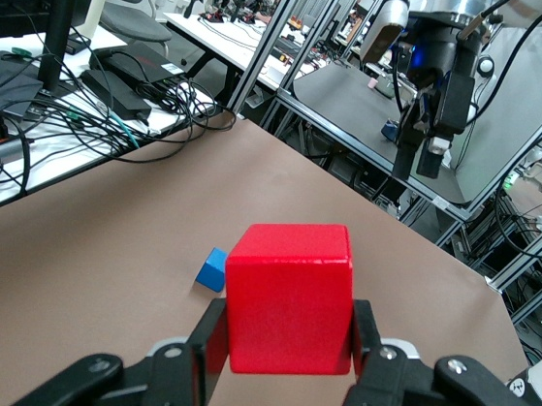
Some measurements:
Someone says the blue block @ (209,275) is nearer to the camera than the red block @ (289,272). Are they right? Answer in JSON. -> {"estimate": "no"}
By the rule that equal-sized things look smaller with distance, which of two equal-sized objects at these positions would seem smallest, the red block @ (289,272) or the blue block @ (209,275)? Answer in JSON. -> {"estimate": "the blue block"}
